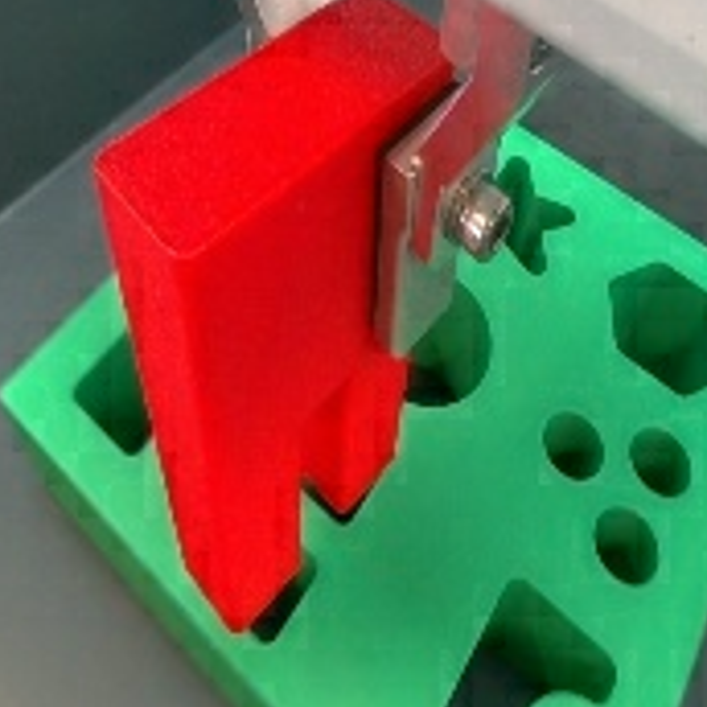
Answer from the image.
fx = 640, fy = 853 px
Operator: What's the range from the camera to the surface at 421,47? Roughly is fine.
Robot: Maybe 12 cm.
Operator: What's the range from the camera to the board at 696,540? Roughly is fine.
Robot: Maybe 22 cm.
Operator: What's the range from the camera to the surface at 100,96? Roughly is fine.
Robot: Maybe 36 cm.
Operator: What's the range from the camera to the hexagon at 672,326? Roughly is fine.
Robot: Maybe 29 cm.
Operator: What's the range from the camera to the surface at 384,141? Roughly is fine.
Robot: Maybe 12 cm.
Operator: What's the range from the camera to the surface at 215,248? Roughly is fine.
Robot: Maybe 10 cm.
